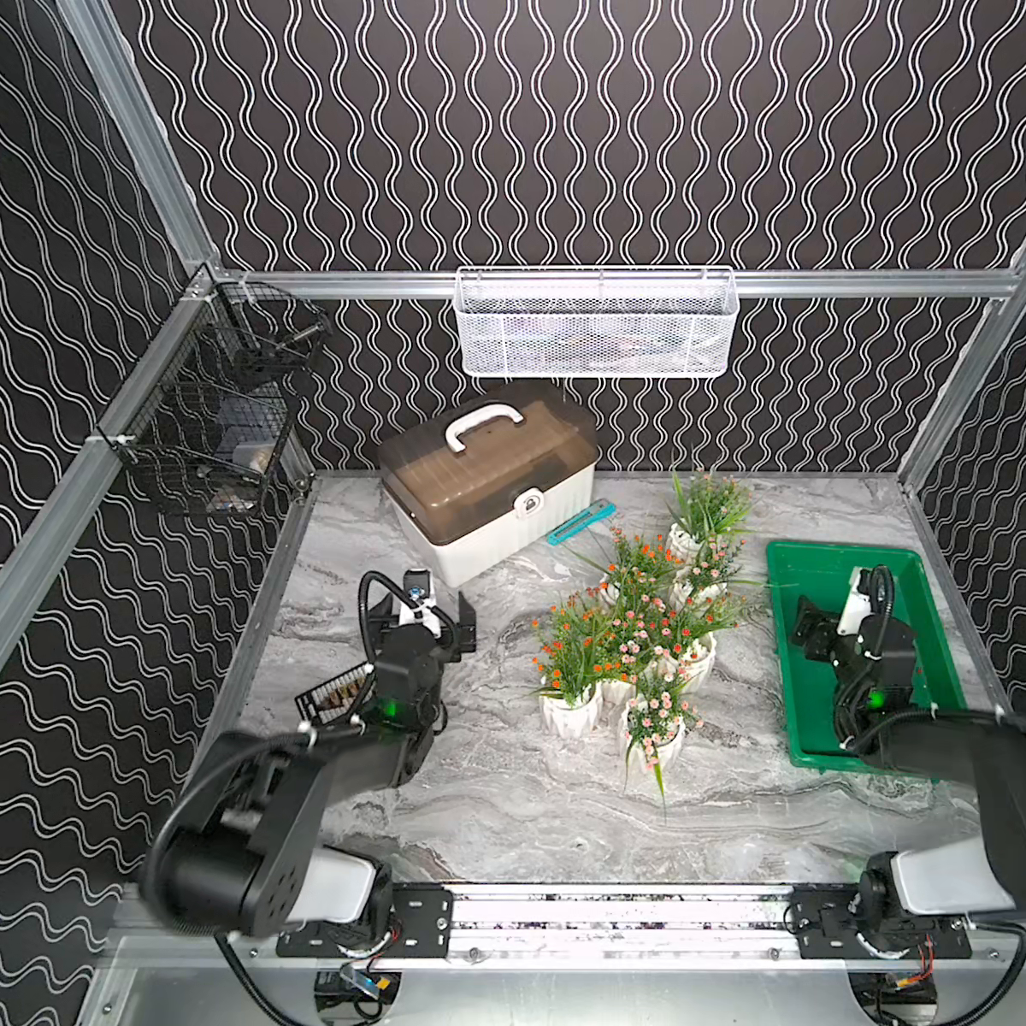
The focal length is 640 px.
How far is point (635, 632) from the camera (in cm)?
82.9
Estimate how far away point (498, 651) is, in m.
0.99
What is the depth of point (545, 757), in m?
0.89
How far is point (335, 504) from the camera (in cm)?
117.9
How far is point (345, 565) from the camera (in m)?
1.10
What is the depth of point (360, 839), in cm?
81.9
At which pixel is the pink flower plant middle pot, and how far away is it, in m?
(716, 562), 0.924 m
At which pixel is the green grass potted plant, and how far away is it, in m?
(711, 504), 1.020 m
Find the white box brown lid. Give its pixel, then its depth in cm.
(467, 486), 92.2 cm
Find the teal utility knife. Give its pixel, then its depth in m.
(599, 511), 1.154 m
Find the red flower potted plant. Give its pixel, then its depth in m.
(642, 563), 0.915 m
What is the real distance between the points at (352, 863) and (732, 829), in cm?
47.3
